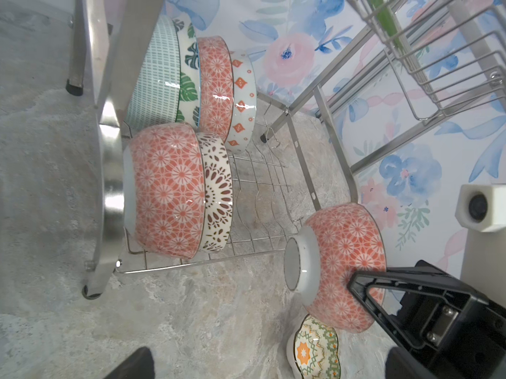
Do we move right or left to line up with the scalloped yellow-orange bowl located at (318,355)?
(1) left (2) right

2

The orange bowl located at (164,190): lateral and vertical shift needed to align the TCP?
(1) 7cm left; 3cm up (2) 7cm right; 3cm down (3) 7cm right; 3cm up (4) 7cm left; 3cm down

1

distance camera the scalloped yellow-orange bowl located at (318,355)
(1) 70cm (2) 38cm

2

what's the forward distance to the orange bowl located at (164,190) from the fingertips along the tool axis
(1) 6cm (2) 10cm

2

